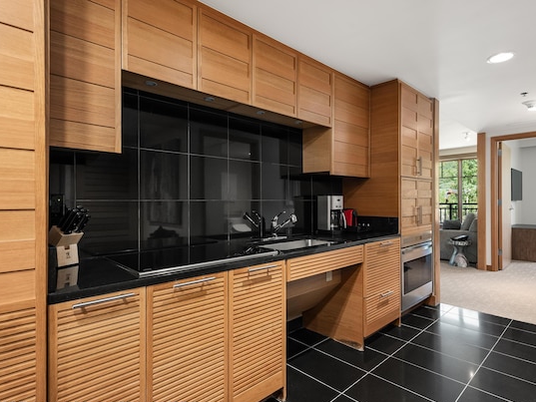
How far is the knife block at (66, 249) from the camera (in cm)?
145.8
